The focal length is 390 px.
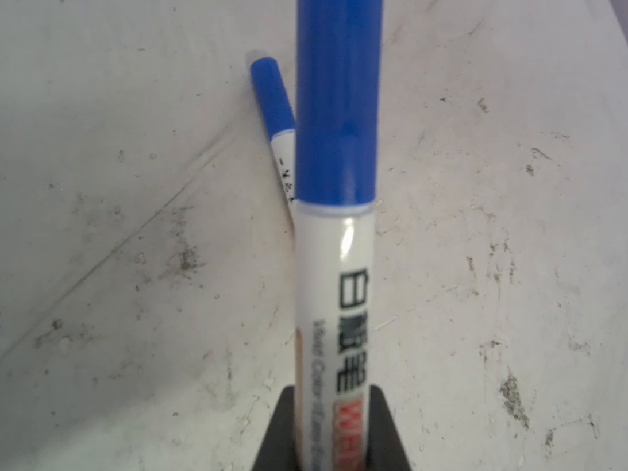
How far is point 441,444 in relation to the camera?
19.3 centimetres

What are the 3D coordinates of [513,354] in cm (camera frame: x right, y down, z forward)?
(11.5, 6.2, 22.5)

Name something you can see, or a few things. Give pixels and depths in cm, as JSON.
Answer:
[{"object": "blue cap", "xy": [338, 82], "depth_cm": 5.4}, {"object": "white pen", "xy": [333, 280], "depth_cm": 6.3}, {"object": "stained marble bench", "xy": [32, 90], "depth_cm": 14.2}]

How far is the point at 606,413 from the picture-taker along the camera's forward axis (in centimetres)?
25.1

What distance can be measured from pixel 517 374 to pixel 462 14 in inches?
8.95

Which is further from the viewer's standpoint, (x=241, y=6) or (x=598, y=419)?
(x=598, y=419)

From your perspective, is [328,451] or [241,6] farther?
[241,6]

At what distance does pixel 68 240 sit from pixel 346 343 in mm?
118

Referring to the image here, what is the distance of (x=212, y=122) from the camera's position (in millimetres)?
169

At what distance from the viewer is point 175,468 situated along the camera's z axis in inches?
5.71

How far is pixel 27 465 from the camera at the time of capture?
0.129 metres

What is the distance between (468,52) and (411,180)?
11.6cm

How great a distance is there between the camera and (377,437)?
0.073 meters

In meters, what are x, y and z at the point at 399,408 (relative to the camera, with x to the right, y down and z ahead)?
(0.040, 0.073, 0.187)

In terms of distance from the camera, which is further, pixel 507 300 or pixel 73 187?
pixel 507 300

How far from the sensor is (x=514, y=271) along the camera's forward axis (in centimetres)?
23.7

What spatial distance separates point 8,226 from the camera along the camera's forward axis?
0.441ft

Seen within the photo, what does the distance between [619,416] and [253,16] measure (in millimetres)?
320
